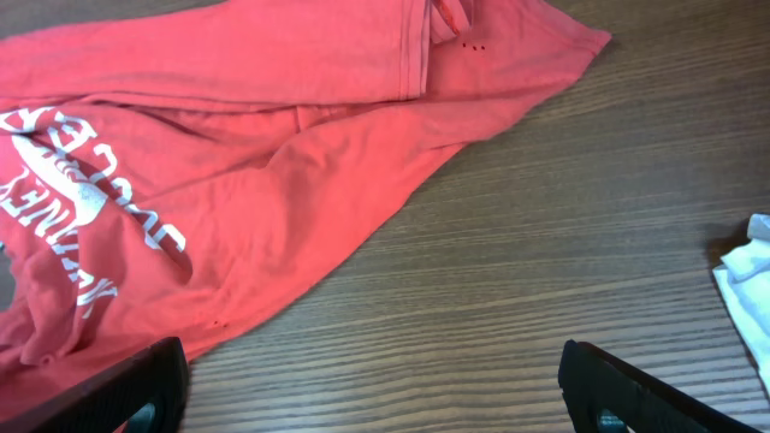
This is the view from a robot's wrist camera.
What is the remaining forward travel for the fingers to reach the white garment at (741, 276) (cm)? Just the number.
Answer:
14
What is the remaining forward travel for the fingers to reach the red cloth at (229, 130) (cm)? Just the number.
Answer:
24
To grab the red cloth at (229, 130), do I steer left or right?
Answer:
left
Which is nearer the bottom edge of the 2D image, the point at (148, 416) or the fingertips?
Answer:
the point at (148, 416)
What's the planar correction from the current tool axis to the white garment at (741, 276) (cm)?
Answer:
right by 23; down by 6
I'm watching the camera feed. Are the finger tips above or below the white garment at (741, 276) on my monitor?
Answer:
below
